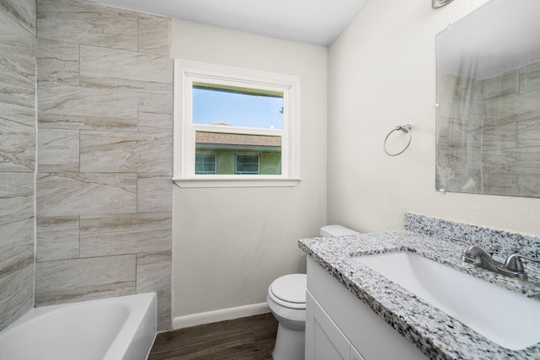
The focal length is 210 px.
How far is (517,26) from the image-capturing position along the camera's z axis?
76 cm

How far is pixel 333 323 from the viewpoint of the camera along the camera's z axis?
0.72m

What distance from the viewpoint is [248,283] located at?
1.82 meters

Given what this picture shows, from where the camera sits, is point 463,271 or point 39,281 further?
point 39,281

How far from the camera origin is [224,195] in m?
1.76

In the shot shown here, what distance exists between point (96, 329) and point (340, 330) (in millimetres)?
1663

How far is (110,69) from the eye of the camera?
1537mm

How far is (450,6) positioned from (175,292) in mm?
2429

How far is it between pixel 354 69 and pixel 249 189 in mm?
1272

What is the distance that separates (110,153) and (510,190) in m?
2.21

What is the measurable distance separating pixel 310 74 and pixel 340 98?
15.5 inches

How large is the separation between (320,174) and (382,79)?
0.91 metres

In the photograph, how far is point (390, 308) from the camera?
48 cm

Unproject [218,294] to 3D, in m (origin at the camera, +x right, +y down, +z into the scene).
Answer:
(-0.42, 0.95, 1.75)

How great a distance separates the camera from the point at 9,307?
4.14 feet

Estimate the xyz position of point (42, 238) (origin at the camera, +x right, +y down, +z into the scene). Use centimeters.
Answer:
(-156, 40, 144)

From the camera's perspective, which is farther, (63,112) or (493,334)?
(63,112)

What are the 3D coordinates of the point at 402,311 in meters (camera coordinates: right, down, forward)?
(0.30, 0.30, 0.47)

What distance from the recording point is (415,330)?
1.36 feet

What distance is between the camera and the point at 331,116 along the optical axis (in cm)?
196

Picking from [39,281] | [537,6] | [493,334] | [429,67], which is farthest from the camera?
[39,281]

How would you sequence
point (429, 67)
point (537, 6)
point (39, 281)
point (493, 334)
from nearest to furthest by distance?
point (493, 334)
point (537, 6)
point (429, 67)
point (39, 281)

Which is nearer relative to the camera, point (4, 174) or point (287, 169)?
point (4, 174)
